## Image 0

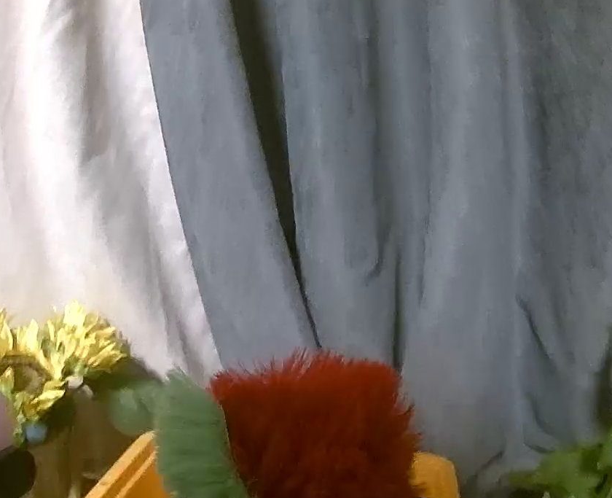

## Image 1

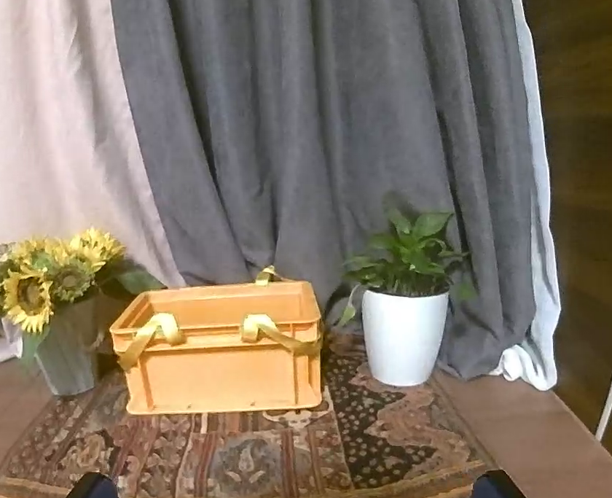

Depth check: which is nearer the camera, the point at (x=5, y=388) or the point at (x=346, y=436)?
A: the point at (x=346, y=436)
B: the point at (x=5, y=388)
A
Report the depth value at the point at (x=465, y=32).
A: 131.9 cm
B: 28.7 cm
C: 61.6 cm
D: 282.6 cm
C
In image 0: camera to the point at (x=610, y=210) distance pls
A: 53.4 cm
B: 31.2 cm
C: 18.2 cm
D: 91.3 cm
B
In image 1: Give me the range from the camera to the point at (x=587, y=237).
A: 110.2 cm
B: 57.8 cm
B
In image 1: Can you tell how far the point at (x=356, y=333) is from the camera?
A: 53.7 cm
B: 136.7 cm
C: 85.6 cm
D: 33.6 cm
C
